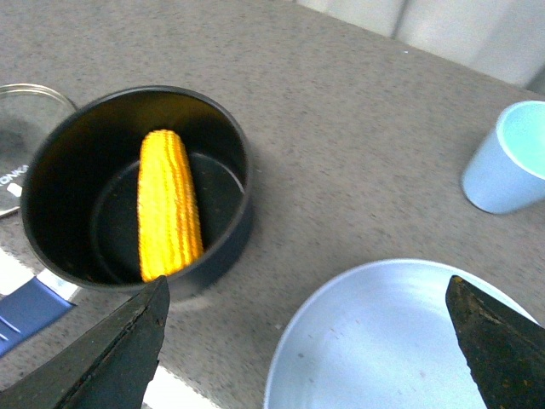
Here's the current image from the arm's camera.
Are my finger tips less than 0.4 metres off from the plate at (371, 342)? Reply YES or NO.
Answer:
YES
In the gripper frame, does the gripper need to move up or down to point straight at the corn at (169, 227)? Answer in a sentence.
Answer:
For pointing at the corn at (169, 227), the required vertical shift in the gripper frame is down.
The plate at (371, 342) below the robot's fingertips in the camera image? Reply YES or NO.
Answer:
YES.
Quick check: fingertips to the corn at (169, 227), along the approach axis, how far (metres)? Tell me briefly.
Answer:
Approx. 0.154 metres.
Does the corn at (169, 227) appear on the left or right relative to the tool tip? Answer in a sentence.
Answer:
For the corn at (169, 227), it's left.
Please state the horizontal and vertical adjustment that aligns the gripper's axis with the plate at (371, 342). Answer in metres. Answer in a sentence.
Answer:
It's 0.071 metres to the right and 0.159 metres down.
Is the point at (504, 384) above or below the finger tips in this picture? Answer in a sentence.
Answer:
In the picture, the point at (504, 384) is below the finger tips.
